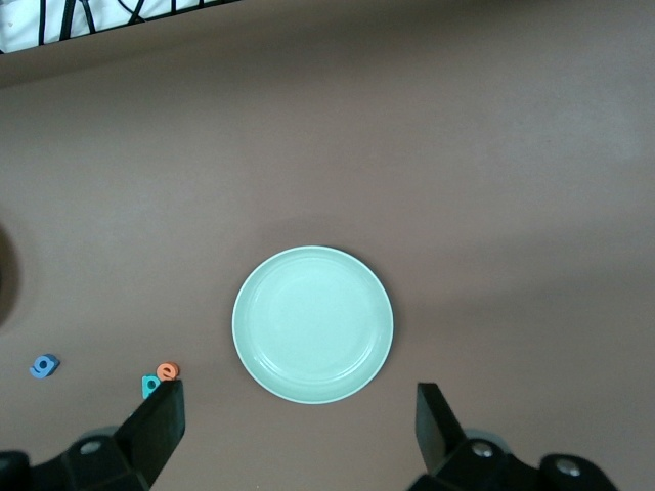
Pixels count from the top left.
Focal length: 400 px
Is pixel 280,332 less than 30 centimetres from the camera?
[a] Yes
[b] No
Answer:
[b]
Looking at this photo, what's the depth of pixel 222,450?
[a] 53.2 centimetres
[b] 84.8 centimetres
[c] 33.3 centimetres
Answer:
[a]
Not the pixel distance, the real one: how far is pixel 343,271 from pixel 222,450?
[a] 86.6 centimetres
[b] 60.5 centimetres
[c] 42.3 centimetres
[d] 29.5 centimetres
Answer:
[d]
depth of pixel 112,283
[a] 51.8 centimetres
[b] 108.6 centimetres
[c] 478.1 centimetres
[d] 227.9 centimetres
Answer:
[a]
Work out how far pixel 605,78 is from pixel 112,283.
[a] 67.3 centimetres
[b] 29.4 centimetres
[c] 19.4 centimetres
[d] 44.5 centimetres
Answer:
[a]
